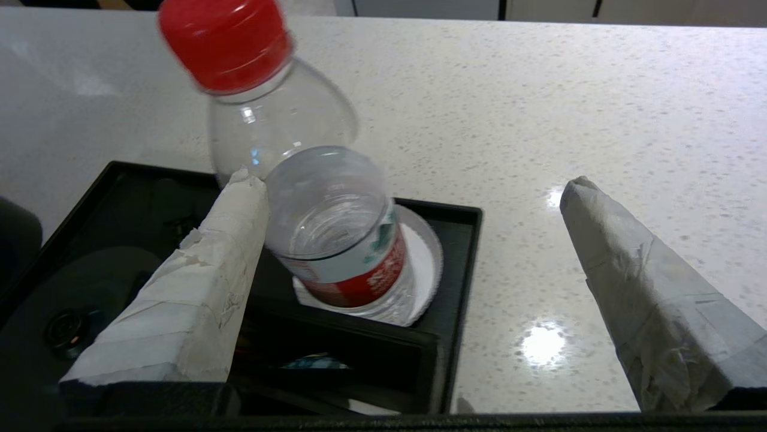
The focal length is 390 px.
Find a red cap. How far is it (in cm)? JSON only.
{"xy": [228, 38], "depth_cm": 10.4}
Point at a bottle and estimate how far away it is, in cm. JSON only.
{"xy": [280, 114], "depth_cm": 12.6}
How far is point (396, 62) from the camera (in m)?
0.418
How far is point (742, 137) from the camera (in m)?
0.297
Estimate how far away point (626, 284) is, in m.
0.083
